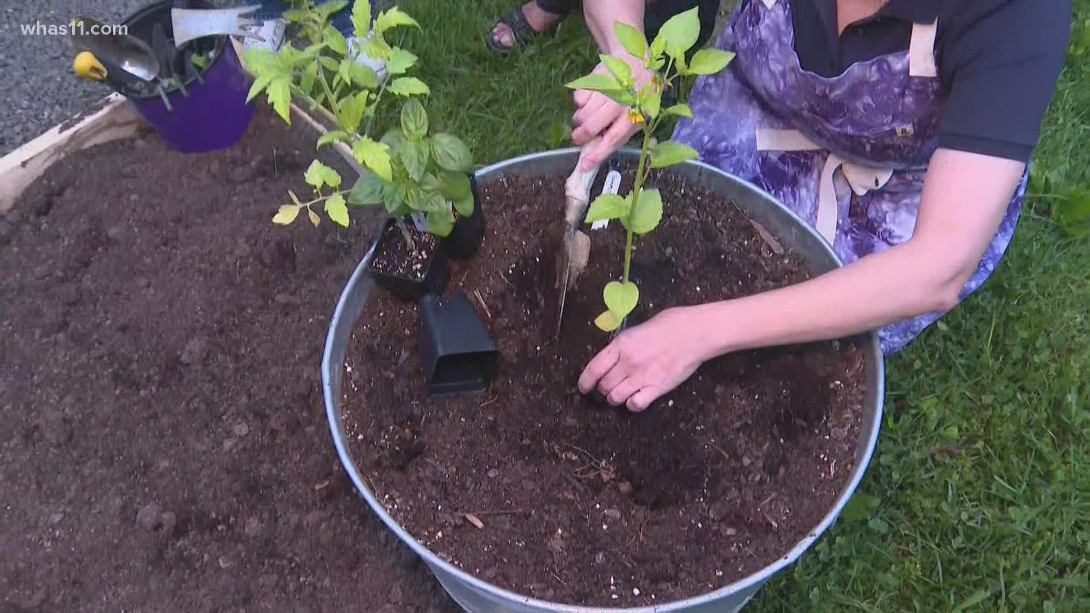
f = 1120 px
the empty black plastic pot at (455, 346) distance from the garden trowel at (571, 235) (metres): 0.18
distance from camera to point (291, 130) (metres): 1.60
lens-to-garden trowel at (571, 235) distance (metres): 1.19
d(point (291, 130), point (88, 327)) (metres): 0.39
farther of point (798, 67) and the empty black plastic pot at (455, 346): point (798, 67)
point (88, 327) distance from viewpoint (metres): 1.42
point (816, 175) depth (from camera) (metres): 1.45
